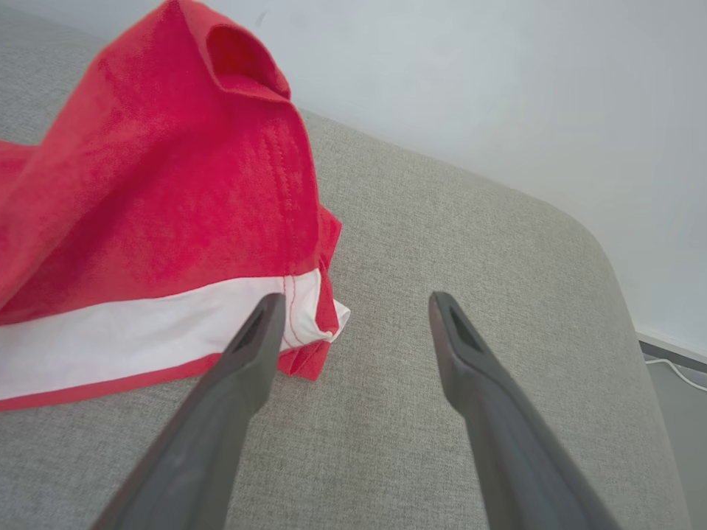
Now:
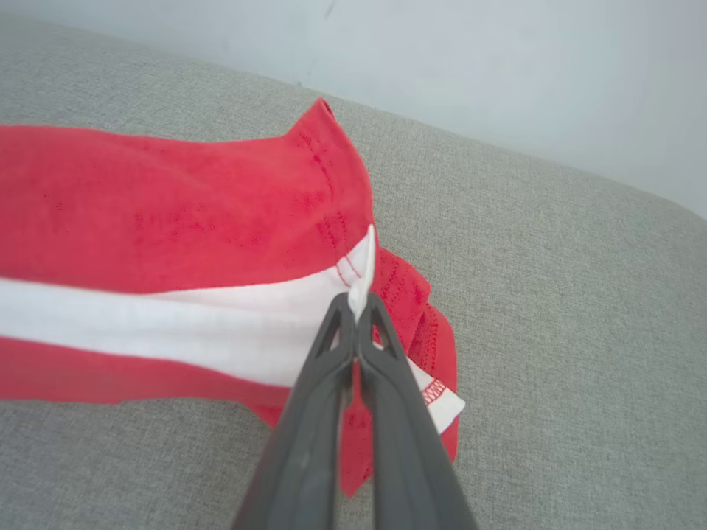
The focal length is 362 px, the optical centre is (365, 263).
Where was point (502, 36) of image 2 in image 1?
[410, 55]
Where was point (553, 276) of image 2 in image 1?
[428, 247]
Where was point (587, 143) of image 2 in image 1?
[486, 154]
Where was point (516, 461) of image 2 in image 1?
[374, 381]
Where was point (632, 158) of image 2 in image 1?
[524, 168]
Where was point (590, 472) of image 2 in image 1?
[438, 393]
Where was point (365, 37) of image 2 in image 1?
[292, 46]
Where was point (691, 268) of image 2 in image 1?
[551, 251]
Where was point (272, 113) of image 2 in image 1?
hidden
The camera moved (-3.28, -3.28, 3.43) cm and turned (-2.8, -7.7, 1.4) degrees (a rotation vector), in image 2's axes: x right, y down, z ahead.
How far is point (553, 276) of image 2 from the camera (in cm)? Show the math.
Same point in image 1: (428, 247)
Lens distortion: small
With the camera's turn undone = (428, 247) rotated by (2.8, 7.7, -1.4) degrees = (479, 226)
Disparity in x = 479 - 553 = -74 px
Pixels from centre = 479 - 365 = 114 px
Depth = (focal length × move right - pixels from centre × move ahead) / disparity = (362 × (-3.28) - 114 × 3.43) / (-74) = (-1187.36 - 391.02) / (-74) = -1578.38 / (-74) = 21.3 cm
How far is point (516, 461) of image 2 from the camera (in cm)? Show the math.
Same point in image 1: (374, 381)
Lens distortion: small
With the camera's turn undone = (374, 381) rotated by (2.8, 7.7, -1.4) degrees = (425, 362)
Disparity in y = 362 - 461 = -99 px
Pixels from centre = 362 - 263 = 99 px
Depth = (focal length × move down - pixels from centre × move ahead) / disparity = (362 × (-3.28) - 99 × 3.43) / (-99) = (-1187.36 - 339.57) / (-99) = -1526.93 / (-99) = 15.4 cm
